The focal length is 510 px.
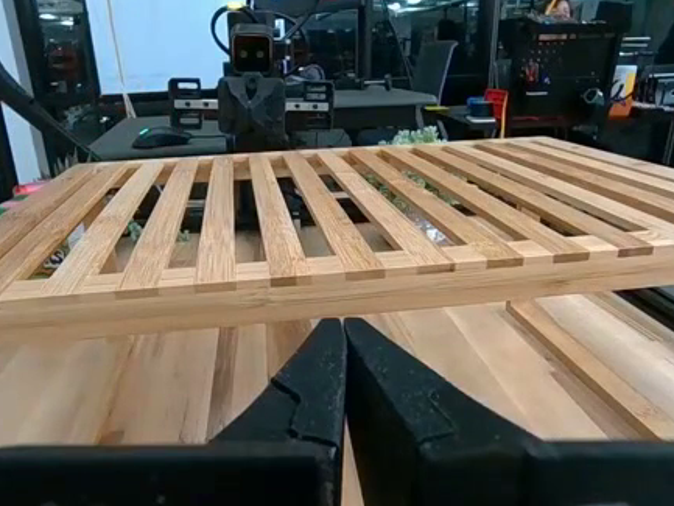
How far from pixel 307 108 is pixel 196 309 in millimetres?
448

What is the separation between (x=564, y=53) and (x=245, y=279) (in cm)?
271.2

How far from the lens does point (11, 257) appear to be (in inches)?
7.73

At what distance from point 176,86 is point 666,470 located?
59.1 centimetres

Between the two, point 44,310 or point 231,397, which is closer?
point 44,310

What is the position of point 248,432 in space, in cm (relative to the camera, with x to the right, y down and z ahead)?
(-1.1, 2.1, 6.0)

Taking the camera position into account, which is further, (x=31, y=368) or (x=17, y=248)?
(x=31, y=368)

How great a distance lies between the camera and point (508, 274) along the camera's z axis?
0.634 feet

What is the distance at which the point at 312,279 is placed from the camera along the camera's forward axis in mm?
178

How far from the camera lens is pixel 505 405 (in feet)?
1.256

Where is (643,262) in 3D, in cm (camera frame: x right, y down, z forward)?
(11.7, 0.4, 20.4)

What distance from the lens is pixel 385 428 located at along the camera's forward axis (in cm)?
7.3

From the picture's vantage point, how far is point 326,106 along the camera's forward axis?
587mm

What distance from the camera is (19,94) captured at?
67.0 centimetres

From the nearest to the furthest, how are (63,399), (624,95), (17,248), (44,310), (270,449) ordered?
(270,449) < (44,310) < (17,248) < (63,399) < (624,95)

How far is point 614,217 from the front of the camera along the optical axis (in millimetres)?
234

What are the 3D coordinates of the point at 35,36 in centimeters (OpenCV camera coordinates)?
(-194.0, -139.1, 308.6)

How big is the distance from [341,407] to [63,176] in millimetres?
336

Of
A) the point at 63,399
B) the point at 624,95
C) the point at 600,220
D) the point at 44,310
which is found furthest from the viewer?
the point at 624,95

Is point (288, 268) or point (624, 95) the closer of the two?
point (288, 268)

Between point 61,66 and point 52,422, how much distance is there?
3459mm

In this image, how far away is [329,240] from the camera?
0.683 feet
